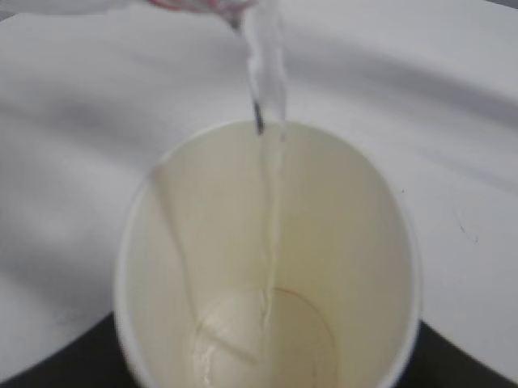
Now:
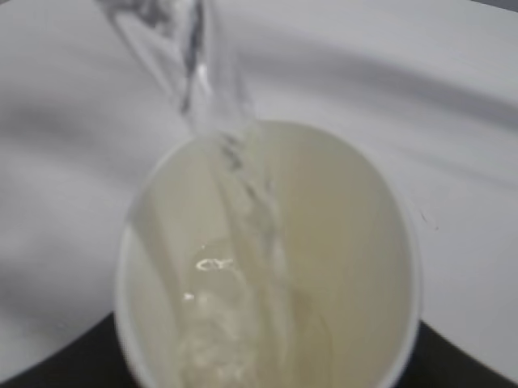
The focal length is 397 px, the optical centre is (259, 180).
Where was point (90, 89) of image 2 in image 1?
[131, 86]
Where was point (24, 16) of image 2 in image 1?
[70, 13]
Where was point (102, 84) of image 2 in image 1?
[143, 82]
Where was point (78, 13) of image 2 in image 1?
[121, 12]
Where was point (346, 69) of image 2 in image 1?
[385, 75]
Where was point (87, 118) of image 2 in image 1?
[129, 115]
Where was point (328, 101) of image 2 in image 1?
[365, 106]
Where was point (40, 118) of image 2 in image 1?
[84, 113]
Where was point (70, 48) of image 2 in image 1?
[113, 45]
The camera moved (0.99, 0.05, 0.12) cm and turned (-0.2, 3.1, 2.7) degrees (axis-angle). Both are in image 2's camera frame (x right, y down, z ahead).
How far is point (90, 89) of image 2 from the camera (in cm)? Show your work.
Match in image 1: (131, 86)
Lens distortion: small
Corrected for the turn = (131, 86) rotated by (0.2, -3.1, -2.7) degrees = (102, 89)
Disparity in x = 102 - 90 = 12 px
Pixels from centre = 102 - 259 = -157 px
Depth = (focal length × move right - pixels from centre × move ahead) / disparity = (397 × 0.99 - (-157) × 0.12) / 12 = (393.03 - (-18.84)) / 12 = 411.87 / 12 = 34.3 cm
